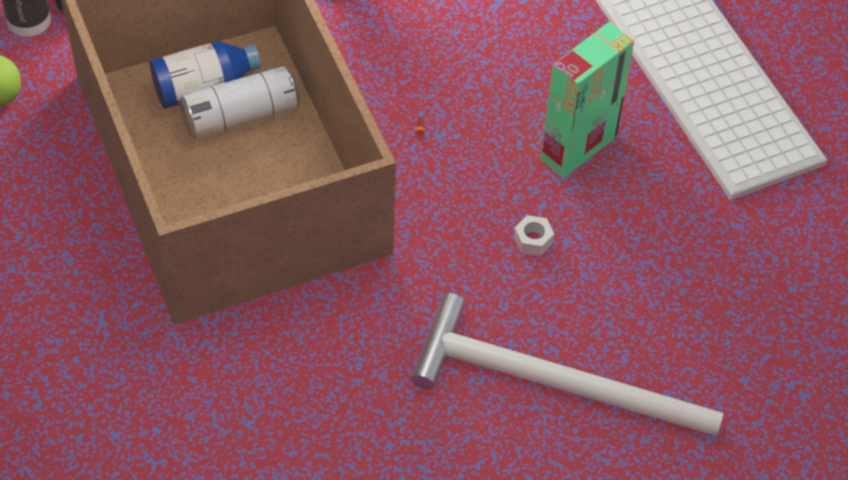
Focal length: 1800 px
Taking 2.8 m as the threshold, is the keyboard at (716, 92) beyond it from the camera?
nope

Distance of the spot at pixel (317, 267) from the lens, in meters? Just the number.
2.00

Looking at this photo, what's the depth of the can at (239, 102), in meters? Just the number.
2.10

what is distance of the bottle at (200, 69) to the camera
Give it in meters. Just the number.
2.11

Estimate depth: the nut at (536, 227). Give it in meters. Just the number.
2.06

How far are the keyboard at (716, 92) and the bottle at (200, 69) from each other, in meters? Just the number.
0.62

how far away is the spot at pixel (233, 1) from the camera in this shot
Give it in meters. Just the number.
2.17

